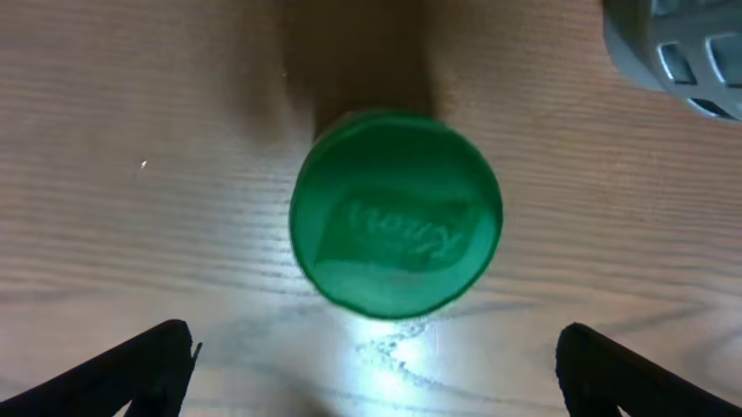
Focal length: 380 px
**Question:** What left/right and up/down correction puts the green-lidded jar dead ahead of the jaws (cm)? Answer in a sentence.
**Answer:** Depth aside, aligning with the green-lidded jar needs a move of 0.8 centimetres right and 1.9 centimetres up.

**Question:** tcp to the green-lidded jar along the approach axis, how far
(Unit: cm) Answer in a sentence.
**Answer:** In the pointing direction, the distance still to close between the jaws and the green-lidded jar is 3.1 centimetres.

